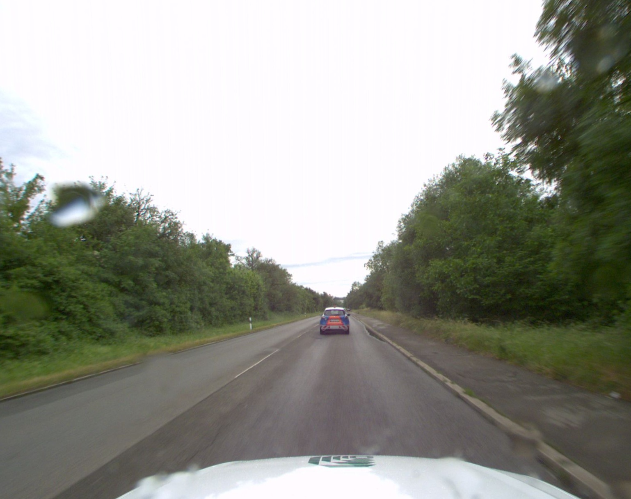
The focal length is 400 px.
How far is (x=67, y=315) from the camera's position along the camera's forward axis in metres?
17.8

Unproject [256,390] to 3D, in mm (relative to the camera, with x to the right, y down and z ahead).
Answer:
(-1081, 2549, 7075)

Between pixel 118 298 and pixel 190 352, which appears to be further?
pixel 118 298

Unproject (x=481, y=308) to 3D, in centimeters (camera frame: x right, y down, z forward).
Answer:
(737, 259, 1707)

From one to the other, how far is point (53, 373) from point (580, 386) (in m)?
13.1

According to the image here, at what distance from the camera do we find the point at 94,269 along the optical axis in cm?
2253

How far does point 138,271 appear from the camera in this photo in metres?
24.5

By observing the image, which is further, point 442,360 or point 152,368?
point 152,368

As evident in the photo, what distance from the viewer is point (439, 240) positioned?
1866 centimetres

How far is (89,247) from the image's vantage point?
27.5 meters

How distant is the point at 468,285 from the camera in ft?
51.0

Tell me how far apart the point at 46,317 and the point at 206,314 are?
15969 mm

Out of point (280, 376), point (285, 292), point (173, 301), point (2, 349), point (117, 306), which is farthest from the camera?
point (285, 292)

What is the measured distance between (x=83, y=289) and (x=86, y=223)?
12206 mm

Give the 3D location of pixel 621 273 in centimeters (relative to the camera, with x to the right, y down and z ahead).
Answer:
(363, 28, 454)

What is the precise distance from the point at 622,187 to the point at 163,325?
23189 millimetres

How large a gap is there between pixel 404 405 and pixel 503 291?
38.9 ft

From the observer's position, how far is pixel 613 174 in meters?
4.99

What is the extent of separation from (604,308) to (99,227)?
91.9 ft

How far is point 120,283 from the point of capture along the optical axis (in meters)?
24.2

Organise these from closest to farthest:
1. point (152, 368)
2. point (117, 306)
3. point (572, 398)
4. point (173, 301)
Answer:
point (572, 398) < point (152, 368) < point (117, 306) < point (173, 301)

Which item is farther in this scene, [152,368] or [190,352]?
[190,352]

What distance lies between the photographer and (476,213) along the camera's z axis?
18.0 meters
